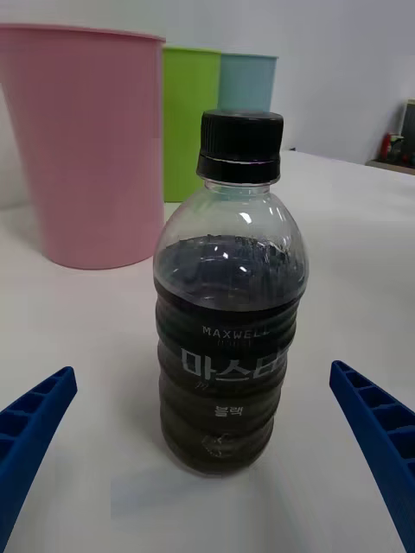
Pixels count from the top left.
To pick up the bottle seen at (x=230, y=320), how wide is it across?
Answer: About 0.063 m
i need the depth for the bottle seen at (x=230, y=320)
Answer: About 0.131 m
